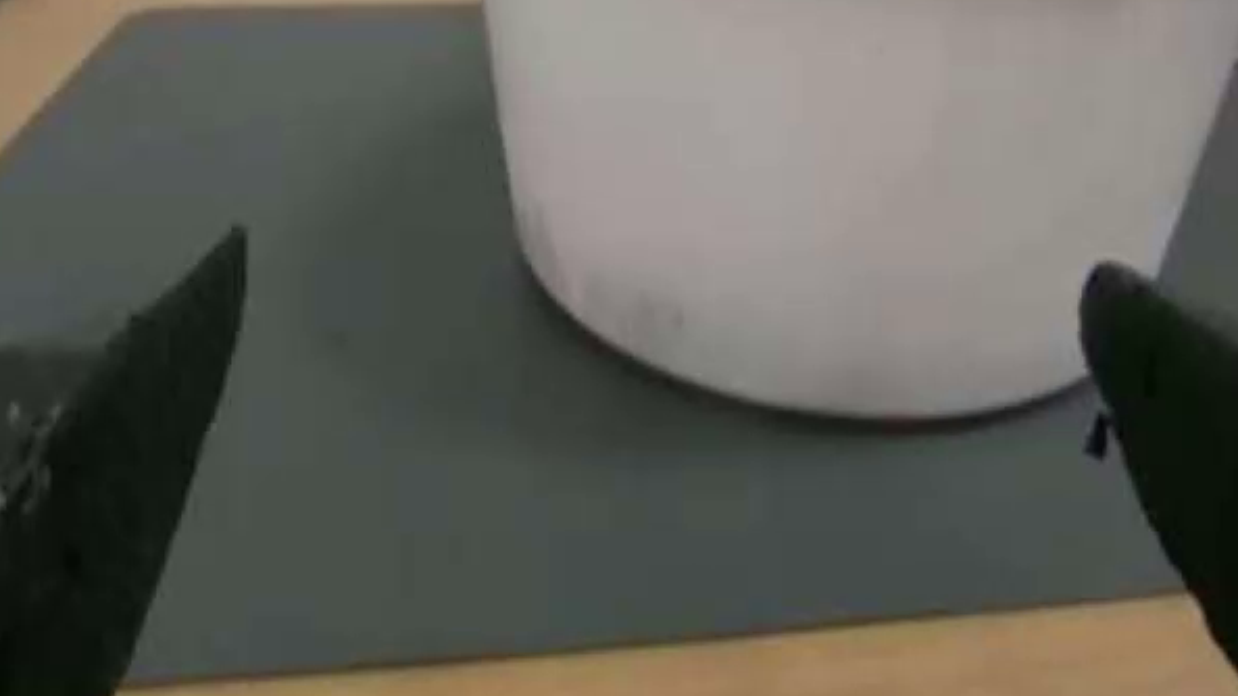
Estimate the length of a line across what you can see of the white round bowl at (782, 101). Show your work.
Physical size ≈ 17.6 cm
Edge pixels: (495, 81), (1208, 131)
Apparent size = √((1208 − 495)² + (131 − 81)²) = 715 px
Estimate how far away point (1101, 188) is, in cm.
23.0
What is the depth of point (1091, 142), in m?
0.222
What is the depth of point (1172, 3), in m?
0.213
